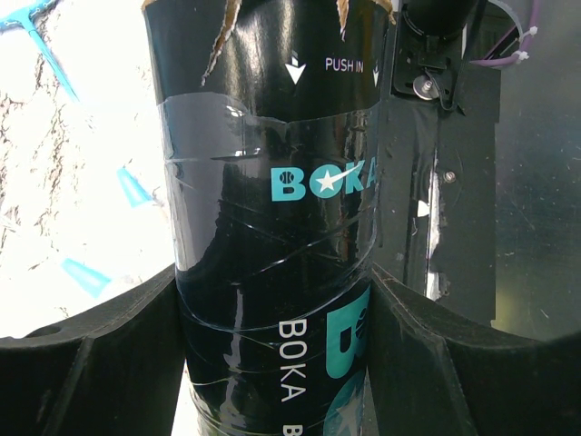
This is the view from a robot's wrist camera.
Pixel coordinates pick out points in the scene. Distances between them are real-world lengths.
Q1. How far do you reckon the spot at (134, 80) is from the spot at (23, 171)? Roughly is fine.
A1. 14 cm.

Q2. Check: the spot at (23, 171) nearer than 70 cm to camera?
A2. Yep.

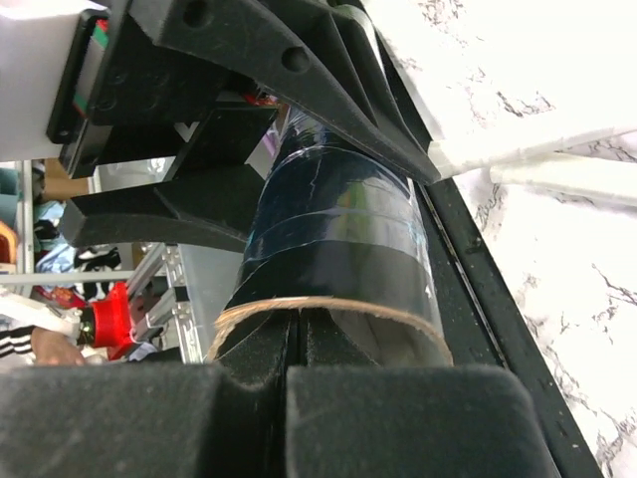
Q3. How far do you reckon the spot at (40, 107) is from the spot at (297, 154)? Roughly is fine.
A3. 9 cm.

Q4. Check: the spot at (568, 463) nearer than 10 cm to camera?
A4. Nope.

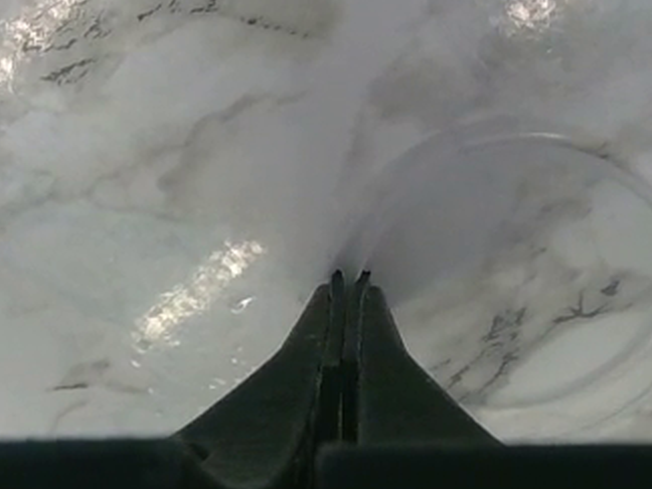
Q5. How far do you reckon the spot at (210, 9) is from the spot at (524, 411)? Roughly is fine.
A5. 10 cm.

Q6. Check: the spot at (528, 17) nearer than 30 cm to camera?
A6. Yep.

